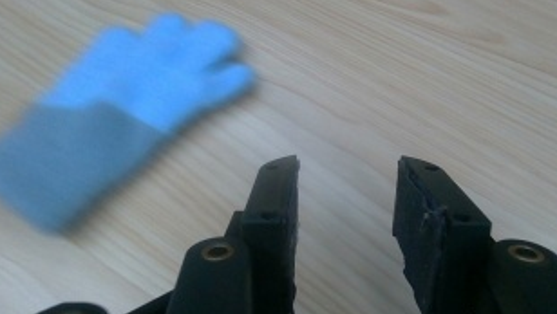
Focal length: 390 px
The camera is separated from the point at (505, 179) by 173mm.
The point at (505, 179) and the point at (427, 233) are 122mm apart.
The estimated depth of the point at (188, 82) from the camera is 196mm.
